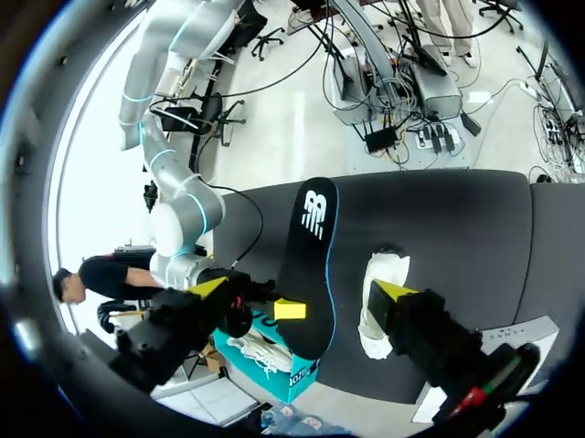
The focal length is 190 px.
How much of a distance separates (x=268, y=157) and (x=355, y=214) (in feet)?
4.813

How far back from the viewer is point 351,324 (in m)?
0.451

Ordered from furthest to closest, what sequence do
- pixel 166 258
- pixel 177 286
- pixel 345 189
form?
1. pixel 345 189
2. pixel 166 258
3. pixel 177 286

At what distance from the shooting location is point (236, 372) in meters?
2.007

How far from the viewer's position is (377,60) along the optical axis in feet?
2.147

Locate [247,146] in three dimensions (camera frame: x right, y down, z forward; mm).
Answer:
(-547, -761, 1995)

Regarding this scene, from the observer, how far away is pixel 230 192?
2.155m

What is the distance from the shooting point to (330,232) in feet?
0.745

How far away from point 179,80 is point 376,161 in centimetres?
329.8

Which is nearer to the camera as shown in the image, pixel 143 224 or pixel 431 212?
pixel 431 212

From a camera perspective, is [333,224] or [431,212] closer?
[333,224]

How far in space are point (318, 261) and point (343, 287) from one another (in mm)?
303

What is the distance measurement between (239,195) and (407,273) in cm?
66.7

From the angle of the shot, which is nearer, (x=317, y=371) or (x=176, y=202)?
(x=176, y=202)

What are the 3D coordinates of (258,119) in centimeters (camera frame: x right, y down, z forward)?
(-42.5, -106.4, 192.1)

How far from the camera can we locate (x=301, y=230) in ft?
0.801

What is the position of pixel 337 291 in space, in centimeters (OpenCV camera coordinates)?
(11.2, 20.8, 48.7)

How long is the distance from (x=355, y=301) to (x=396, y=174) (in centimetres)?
33.7

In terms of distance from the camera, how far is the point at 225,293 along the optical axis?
96 millimetres

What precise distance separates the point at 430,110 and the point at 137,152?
3.321 m

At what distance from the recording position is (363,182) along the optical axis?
46.1cm

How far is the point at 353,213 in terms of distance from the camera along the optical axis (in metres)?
0.476

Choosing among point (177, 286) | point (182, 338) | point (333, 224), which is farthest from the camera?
point (177, 286)
